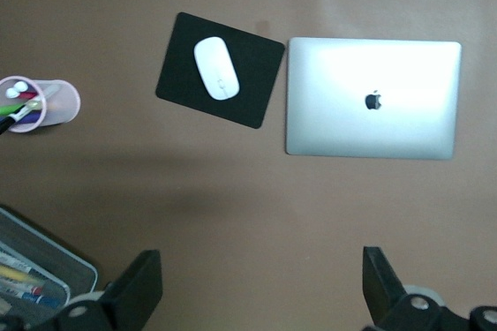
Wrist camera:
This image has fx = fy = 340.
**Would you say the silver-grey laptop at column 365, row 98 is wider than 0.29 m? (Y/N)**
N.

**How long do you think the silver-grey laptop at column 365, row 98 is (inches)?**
About 11.9 in.

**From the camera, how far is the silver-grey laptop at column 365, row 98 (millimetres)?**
About 614 mm.

